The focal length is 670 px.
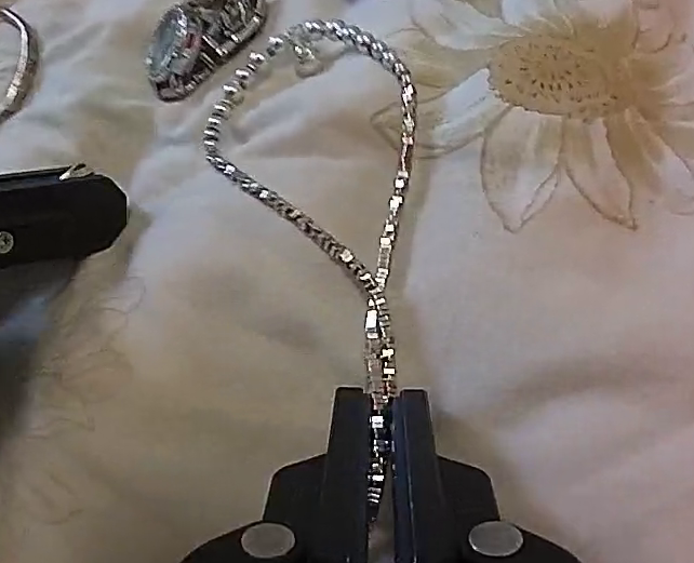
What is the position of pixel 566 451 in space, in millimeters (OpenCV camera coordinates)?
(37, 30, 108)

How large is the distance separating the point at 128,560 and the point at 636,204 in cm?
12.1

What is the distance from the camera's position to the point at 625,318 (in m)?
0.116

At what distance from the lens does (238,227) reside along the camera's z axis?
5.57 inches

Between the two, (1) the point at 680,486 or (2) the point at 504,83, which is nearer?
(1) the point at 680,486

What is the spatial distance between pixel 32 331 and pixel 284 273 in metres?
0.064

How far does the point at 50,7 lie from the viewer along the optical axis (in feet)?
0.698

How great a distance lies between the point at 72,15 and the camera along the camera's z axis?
20.6 cm

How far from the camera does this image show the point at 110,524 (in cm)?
11.6

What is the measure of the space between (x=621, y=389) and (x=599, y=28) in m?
0.085

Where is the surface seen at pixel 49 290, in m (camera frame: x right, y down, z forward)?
(-0.073, 0.003, 0.152)

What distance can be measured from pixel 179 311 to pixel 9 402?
0.048 meters

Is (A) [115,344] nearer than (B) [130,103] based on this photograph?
Yes

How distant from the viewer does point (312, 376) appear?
0.126m

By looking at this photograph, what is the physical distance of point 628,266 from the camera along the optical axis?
0.394ft

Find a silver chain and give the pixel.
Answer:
[403,139]

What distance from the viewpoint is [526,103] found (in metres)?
0.138

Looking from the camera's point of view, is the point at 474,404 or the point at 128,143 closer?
the point at 474,404
